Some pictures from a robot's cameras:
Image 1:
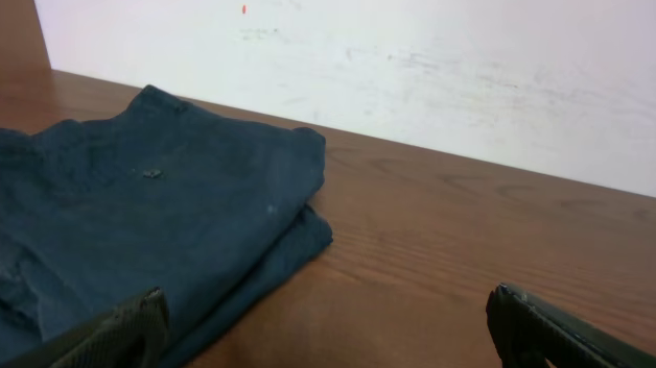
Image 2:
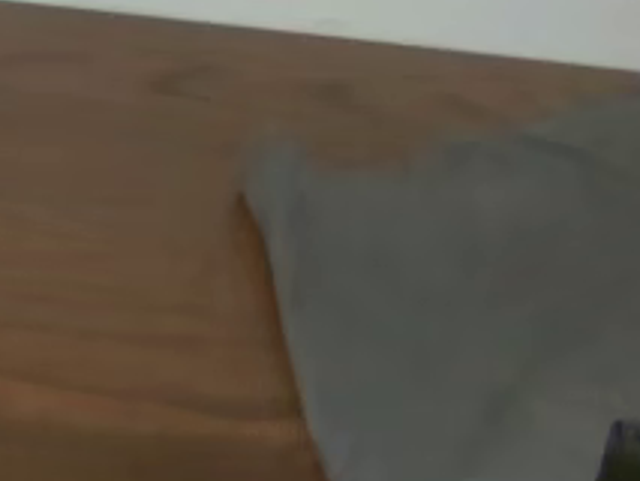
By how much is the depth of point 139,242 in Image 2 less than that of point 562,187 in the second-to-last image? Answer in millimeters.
176mm

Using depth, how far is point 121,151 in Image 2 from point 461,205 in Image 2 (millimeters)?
About 160mm

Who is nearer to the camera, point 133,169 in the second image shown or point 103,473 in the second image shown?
Point 103,473 in the second image shown

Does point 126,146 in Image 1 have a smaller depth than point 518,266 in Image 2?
Yes

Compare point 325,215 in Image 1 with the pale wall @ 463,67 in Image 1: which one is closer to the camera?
Point 325,215 in Image 1

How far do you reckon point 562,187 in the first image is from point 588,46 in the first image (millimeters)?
About 228mm

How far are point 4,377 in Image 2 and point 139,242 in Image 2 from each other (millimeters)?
About 97mm

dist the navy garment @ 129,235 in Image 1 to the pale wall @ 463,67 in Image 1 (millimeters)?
About 510mm

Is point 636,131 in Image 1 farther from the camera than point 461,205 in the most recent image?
Yes

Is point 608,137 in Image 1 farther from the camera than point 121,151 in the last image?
Yes

